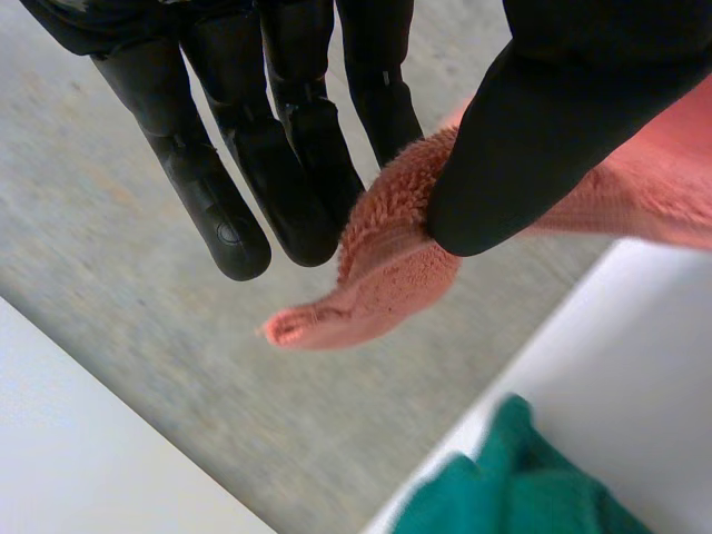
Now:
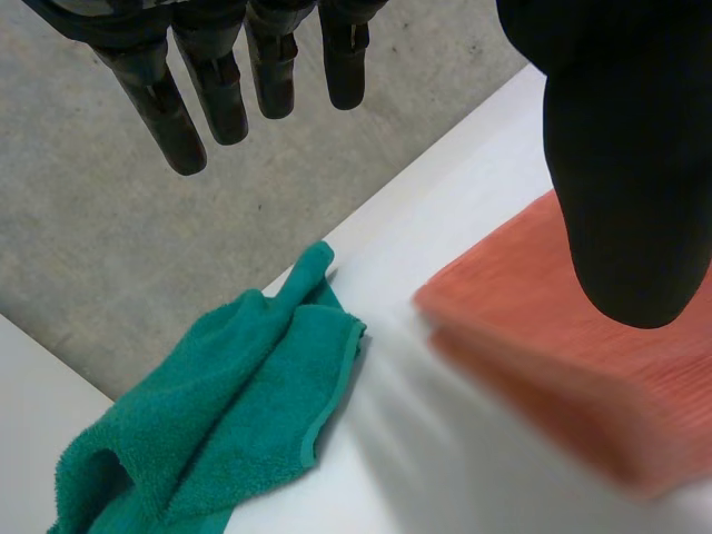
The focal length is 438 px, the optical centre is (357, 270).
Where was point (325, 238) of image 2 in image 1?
[510, 370]
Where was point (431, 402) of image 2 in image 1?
out of view
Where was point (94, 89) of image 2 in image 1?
[279, 266]
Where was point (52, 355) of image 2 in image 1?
[260, 520]
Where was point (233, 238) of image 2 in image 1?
[414, 382]
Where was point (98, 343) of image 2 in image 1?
[298, 503]
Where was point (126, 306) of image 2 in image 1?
[321, 464]
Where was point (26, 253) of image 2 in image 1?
[233, 421]
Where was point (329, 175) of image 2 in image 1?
[502, 303]
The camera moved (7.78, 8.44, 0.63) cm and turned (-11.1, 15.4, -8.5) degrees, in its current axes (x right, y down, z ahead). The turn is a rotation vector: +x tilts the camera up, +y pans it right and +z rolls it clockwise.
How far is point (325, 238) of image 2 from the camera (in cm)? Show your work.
Same point in image 1: (510, 370)
Lens distortion: small
Corrected for the turn = (510, 370) rotated by (11.1, -15.4, 8.5) degrees = (375, 292)
Shift in y = 292 - 238 = 54 px
Pixels from centre = 292 - 270 = 22 px
Depth = (focal length · move down - pixels from centre · move ahead) / shift = (438 · 8.44 - 22 · 0.63) / 54 = (3696.72 - 13.86) / 54 = 3682.86 / 54 = 68.2 cm
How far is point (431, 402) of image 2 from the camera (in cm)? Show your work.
Same point in image 1: out of view, so can't triangulate
Estimated depth ≈ 24.9 cm
